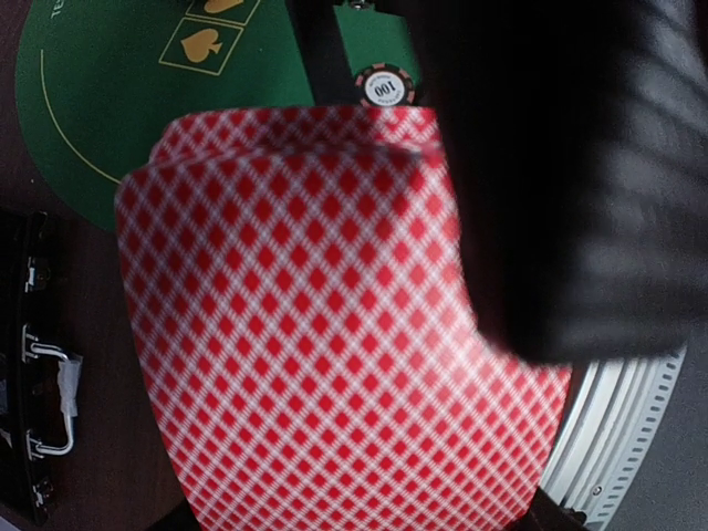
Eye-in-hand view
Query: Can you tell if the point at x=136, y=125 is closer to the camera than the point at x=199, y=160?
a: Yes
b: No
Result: b
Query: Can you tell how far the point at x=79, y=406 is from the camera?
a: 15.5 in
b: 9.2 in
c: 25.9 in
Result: b
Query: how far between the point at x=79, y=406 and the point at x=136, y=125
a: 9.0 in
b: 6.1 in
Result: a
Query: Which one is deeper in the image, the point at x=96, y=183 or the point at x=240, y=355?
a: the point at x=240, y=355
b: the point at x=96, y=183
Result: b
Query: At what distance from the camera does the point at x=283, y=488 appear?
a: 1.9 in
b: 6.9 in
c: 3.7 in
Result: a
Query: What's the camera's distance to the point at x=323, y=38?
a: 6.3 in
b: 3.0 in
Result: b
